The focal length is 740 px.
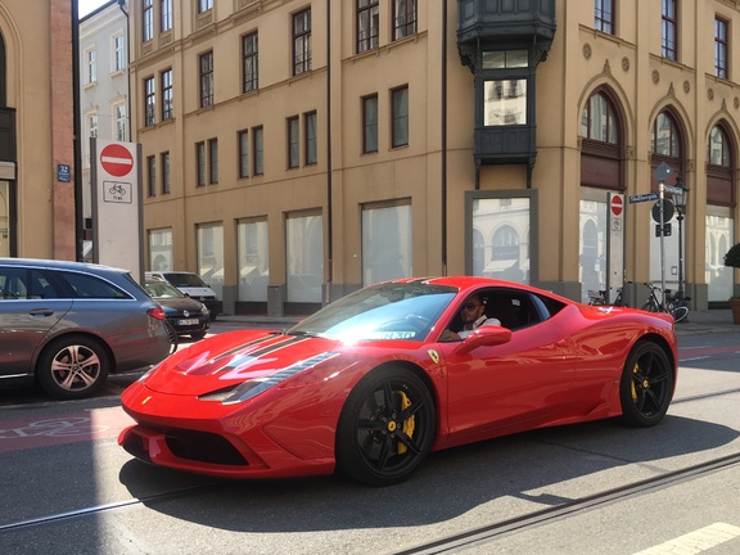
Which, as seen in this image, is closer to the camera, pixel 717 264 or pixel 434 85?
pixel 434 85

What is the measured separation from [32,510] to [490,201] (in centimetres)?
1901

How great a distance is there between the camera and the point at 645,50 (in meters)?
24.2

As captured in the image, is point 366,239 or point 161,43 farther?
point 161,43

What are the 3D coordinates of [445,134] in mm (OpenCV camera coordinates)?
(2238, -4269, 21960)

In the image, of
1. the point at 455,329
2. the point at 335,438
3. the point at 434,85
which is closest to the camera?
the point at 335,438

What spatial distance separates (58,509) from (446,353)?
2.52 metres

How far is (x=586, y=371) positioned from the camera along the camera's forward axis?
18.9 ft

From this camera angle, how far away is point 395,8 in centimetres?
2381

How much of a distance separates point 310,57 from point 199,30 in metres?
7.24

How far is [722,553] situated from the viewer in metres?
3.63

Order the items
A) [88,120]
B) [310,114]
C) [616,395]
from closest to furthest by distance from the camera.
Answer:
[616,395] → [310,114] → [88,120]

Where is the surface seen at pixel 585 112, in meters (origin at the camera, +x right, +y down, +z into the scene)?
(6.61, -5.07, 22.72)

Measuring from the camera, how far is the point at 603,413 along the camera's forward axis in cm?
600

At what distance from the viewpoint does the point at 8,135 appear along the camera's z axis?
1623 cm

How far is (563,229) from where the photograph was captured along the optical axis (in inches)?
850

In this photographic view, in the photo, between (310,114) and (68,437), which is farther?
(310,114)

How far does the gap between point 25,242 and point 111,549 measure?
14.4 meters

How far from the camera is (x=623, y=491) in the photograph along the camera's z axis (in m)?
4.60

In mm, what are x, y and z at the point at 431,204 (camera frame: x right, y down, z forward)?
(1853, -2207, 22391)

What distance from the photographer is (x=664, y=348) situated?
21.4 feet

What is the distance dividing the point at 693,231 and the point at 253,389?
26.3 m

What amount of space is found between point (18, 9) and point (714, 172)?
80.2 feet
